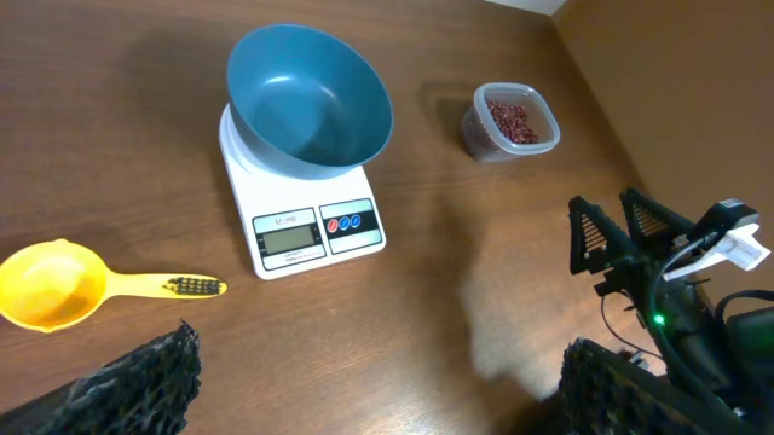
Query: Find the distance between the yellow scoop @ (57, 279) and the camera. Answer in a sentence.
Result: The yellow scoop @ (57, 279) appears at a camera distance of 306 mm.
Query: In gripper-forward terms, how far away is the white scale @ (310, 218) from the tips? Answer in a sentence.
Result: To be level with the white scale @ (310, 218), the gripper must still advance 305 mm.
Query: How far do I shift left or right to line up with the yellow scoop @ (57, 279)? Answer in a sentence.
Result: Measured sideways from the fingers, the position of the yellow scoop @ (57, 279) is 260 mm to the left.
Query: Determine the left-right offset of the white scale @ (310, 218) from the fingertips. Answer in a sentence.
Result: Taken left-right from the claw, the white scale @ (310, 218) is located 83 mm to the left.
